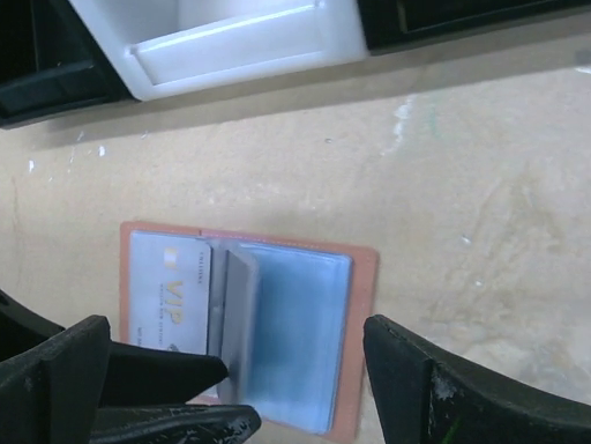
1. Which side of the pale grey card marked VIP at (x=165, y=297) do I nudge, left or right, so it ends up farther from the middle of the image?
right
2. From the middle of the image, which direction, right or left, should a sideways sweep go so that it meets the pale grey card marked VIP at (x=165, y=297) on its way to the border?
left
